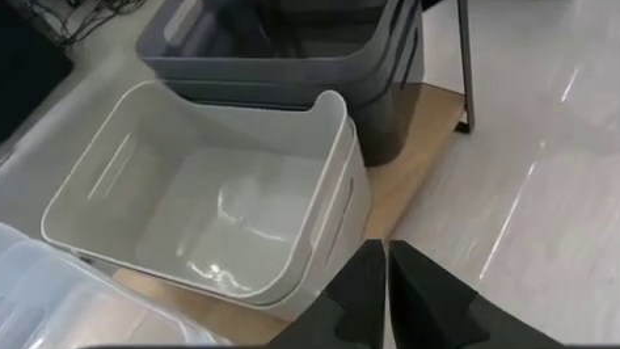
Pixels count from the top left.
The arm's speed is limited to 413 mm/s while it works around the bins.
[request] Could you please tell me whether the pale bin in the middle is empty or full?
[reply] It is empty.
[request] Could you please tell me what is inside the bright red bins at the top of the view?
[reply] Those bins are dark grey, not red.
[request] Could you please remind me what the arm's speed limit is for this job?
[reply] 413 mm/s
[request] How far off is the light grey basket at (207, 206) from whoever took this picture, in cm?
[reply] About 37.4cm.
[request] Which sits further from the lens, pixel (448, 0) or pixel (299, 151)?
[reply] Pixel (448, 0).
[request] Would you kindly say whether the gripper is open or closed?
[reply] The gripper is closed, with its fingers together.
